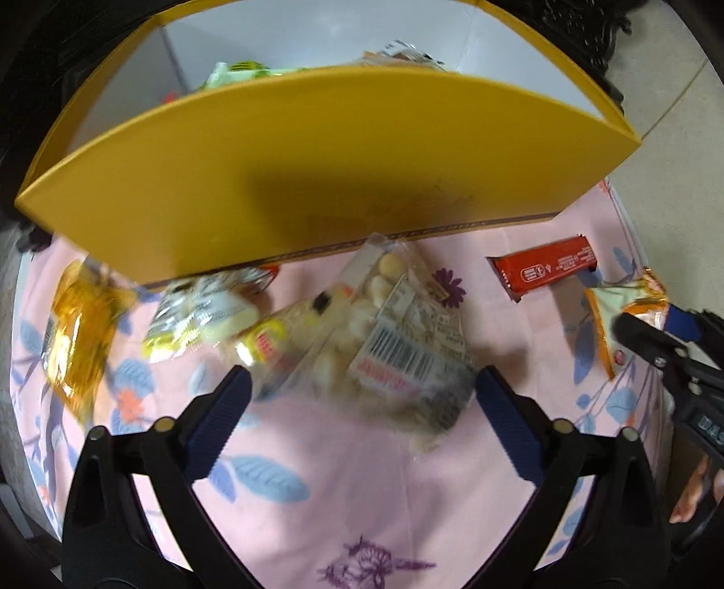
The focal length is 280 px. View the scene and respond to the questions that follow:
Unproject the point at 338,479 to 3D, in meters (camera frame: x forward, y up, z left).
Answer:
(0.129, -0.107, 0.013)

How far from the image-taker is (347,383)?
0.10 metres

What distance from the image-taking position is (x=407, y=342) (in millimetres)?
107

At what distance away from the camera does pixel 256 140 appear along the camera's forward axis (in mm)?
69

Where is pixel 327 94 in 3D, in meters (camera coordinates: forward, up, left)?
(0.061, 0.051, 0.009)

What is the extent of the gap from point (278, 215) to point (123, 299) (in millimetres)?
142

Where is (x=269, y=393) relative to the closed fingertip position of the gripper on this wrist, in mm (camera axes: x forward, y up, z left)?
(10, -24, 50)

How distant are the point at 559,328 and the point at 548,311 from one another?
0.02 m

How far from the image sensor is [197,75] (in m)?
0.19

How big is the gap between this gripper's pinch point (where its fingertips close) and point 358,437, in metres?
0.05

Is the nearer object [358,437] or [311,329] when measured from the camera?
[311,329]

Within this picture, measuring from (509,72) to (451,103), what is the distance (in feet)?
0.71

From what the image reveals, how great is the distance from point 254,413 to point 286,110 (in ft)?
0.47

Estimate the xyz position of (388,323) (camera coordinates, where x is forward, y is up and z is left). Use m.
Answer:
(0.109, -0.014, -0.011)

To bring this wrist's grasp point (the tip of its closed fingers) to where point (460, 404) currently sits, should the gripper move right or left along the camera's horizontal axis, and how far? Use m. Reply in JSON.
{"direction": "right", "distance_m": 0.043}

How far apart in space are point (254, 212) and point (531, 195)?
156 millimetres

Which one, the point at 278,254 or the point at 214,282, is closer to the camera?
the point at 214,282

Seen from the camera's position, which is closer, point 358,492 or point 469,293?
point 358,492

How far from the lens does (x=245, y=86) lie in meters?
0.05

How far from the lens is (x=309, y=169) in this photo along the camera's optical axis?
8.9cm

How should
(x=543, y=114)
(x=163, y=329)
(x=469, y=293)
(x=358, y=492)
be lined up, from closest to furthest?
(x=543, y=114) < (x=163, y=329) < (x=358, y=492) < (x=469, y=293)

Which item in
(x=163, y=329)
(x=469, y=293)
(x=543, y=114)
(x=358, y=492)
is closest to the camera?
(x=543, y=114)

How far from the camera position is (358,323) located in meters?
0.11

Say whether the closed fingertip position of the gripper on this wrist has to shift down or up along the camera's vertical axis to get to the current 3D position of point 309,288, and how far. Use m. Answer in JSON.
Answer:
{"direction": "up", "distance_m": 0.034}

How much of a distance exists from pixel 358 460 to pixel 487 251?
0.523 ft

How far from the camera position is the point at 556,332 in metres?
0.17

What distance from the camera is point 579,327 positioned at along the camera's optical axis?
172 millimetres
